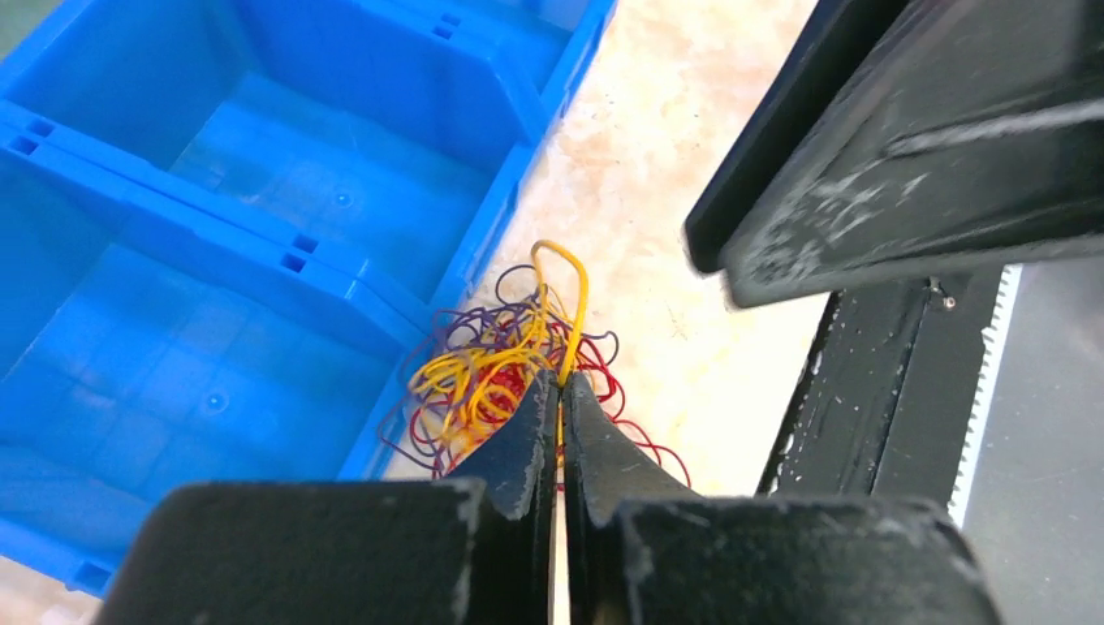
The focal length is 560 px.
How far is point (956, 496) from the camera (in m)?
0.376
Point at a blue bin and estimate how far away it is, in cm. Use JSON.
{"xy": [201, 352], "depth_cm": 34.1}
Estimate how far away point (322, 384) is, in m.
0.346
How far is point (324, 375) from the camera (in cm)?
34.7
